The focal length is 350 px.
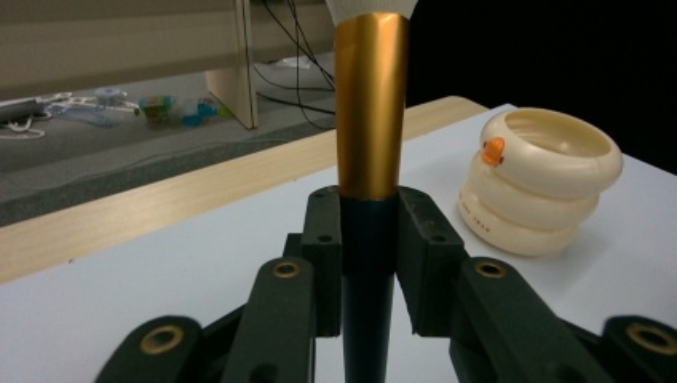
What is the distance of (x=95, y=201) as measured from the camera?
330 millimetres

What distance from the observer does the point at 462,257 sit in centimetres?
7.0

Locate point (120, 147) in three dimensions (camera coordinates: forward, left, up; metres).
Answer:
(1.580, 1.001, 0.203)

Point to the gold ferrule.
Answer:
[371,104]

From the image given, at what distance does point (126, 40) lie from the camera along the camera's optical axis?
126.1 centimetres

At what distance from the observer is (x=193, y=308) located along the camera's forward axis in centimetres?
23.8

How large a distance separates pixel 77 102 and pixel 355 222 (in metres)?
2.285

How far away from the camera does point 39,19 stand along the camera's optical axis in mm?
1097

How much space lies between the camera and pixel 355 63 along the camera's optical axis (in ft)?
0.257

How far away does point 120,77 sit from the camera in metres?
1.315

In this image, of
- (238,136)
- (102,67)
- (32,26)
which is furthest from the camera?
(238,136)

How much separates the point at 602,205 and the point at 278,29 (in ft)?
4.934

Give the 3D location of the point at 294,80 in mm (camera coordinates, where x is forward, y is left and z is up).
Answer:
(2321, 296, 746)

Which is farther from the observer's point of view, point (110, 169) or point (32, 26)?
point (110, 169)

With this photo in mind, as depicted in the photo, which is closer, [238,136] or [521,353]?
[521,353]

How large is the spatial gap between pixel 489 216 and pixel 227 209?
0.757ft

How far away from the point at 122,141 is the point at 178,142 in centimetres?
25.8

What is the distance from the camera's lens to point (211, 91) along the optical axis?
208.1cm
